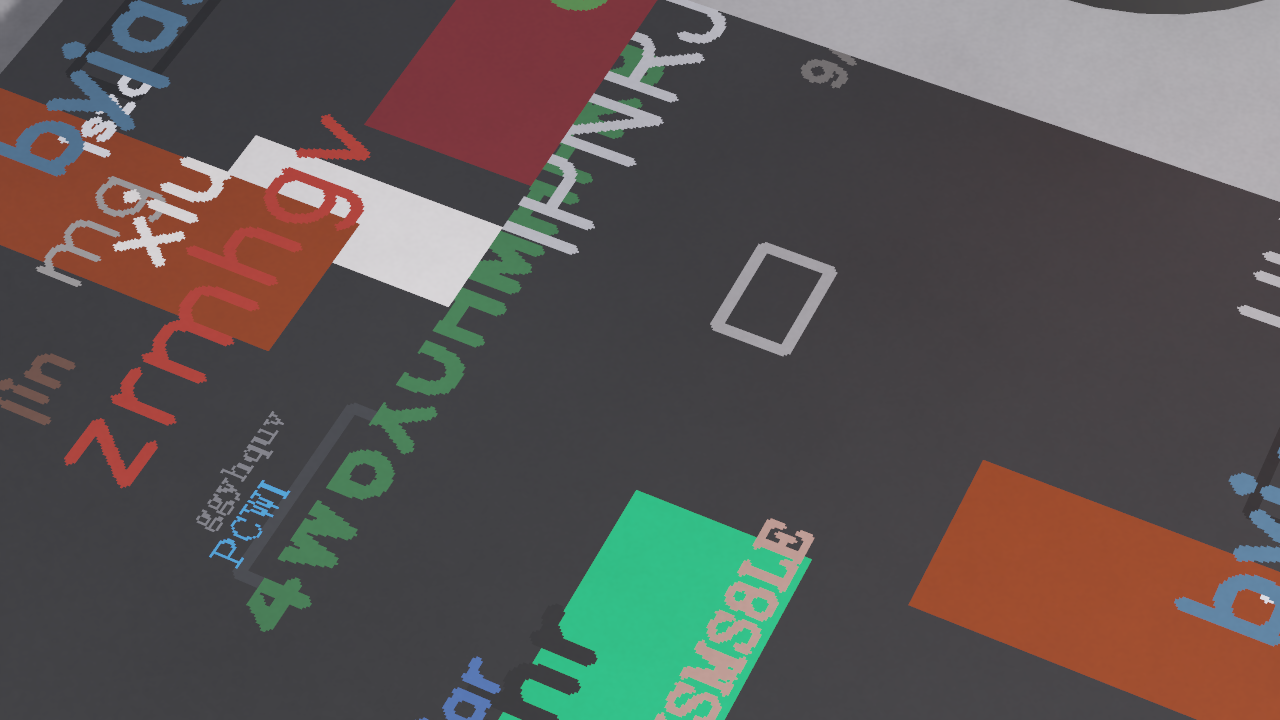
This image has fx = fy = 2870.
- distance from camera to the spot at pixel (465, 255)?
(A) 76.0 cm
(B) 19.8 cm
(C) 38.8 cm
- C
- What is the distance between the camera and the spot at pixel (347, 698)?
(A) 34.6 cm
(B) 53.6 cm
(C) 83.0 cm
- A
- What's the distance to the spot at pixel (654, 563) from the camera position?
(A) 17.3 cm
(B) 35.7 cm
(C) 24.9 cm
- B
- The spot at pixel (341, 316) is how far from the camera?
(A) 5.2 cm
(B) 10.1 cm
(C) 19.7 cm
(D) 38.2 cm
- D
